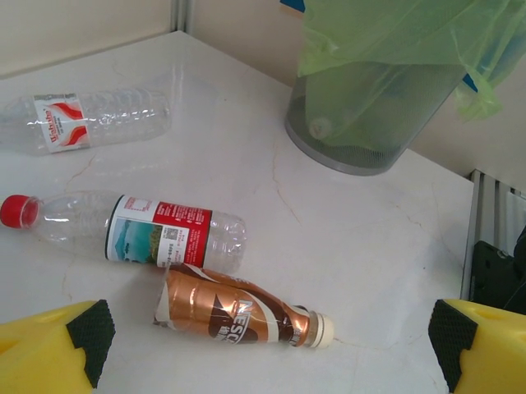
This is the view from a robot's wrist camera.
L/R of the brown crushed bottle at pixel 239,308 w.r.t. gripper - Left
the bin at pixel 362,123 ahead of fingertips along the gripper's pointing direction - 39 centimeters
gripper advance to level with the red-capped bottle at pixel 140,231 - 18 centimeters
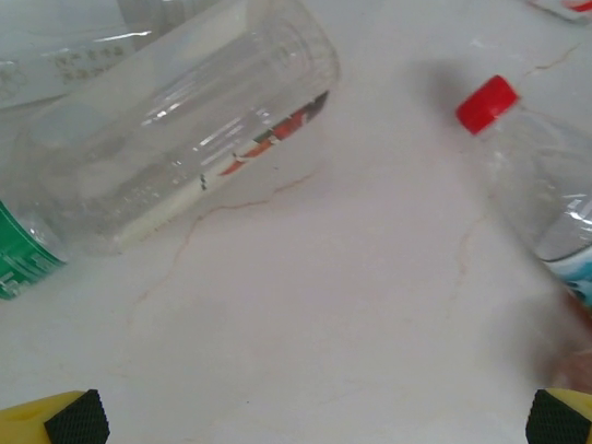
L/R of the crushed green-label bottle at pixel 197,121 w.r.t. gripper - Left
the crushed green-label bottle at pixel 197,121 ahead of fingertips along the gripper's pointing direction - 11 centimeters
